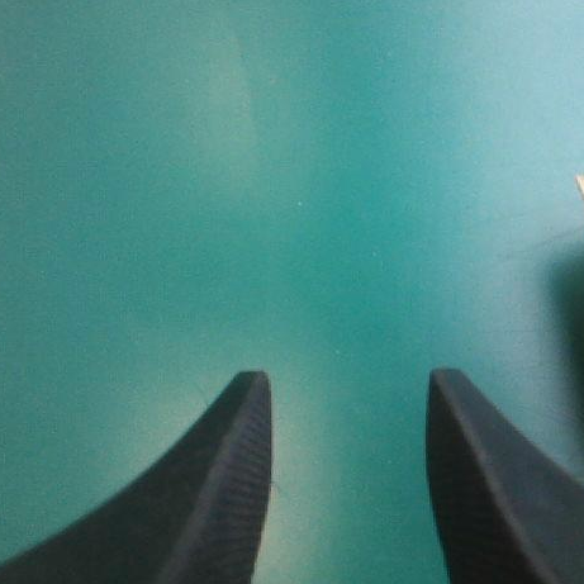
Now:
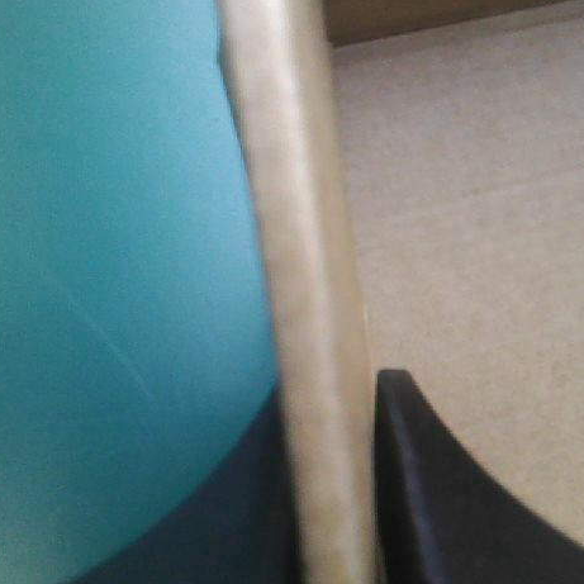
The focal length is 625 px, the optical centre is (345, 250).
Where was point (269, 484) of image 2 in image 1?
on the gripper
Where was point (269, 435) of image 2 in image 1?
on the gripper
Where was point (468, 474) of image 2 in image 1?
on the gripper
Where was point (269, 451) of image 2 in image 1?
on the gripper
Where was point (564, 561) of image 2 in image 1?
on the gripper
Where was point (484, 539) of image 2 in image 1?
on the gripper
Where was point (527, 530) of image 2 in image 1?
on the gripper
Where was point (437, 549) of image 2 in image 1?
on the gripper
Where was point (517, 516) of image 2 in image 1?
on the gripper
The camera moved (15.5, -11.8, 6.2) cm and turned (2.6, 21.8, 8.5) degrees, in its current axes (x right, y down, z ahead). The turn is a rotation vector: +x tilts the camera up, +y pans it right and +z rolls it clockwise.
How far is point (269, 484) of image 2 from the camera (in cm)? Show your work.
Match in image 1: it moves with the camera, so can't triangulate
Depth ≈ 7.8 cm
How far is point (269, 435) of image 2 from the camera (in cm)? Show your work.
Match in image 1: it moves with the camera, so can't triangulate
Depth ≈ 9.1 cm
